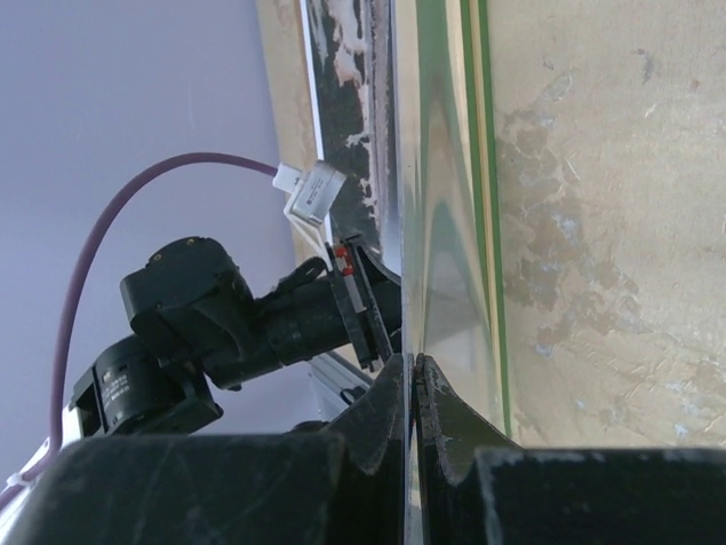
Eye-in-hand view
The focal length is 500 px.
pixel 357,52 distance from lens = 50.8 cm.
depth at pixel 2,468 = 72.7 cm.
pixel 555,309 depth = 34.5 cm.
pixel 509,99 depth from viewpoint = 34.3 cm.
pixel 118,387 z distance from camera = 34.9 cm.
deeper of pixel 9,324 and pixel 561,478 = Pixel 9,324.
